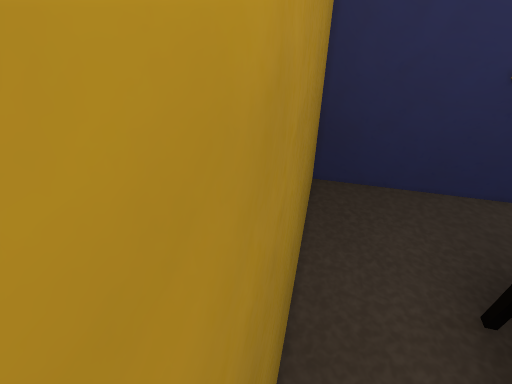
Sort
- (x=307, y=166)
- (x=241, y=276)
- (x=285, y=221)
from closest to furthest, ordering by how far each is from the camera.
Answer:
(x=241, y=276) < (x=285, y=221) < (x=307, y=166)

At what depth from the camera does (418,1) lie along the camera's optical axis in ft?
5.210

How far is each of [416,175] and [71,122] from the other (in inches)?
101.76

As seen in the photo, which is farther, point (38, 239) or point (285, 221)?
point (285, 221)

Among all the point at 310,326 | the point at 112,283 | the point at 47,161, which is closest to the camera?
the point at 47,161

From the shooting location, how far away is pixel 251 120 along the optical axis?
0.767ft

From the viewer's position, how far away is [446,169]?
2147 mm

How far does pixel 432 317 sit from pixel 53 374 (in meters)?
1.836

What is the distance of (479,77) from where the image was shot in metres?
1.732

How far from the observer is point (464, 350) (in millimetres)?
1328

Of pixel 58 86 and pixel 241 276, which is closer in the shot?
pixel 58 86

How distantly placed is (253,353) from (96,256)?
42.2 cm

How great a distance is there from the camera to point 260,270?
0.386m

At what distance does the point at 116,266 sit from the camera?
3.67 inches

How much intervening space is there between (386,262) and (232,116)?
1867mm

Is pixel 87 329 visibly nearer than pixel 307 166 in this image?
Yes

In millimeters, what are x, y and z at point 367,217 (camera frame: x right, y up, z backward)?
(873, -200, -2092)

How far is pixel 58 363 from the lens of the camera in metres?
0.075

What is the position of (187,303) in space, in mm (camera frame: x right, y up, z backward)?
(-40, -65, -155)

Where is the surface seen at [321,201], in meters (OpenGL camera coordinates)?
(0.554, -0.080, -2.262)

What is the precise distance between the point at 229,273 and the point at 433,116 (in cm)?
223.9

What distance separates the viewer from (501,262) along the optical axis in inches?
68.00

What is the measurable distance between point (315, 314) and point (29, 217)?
1.631m
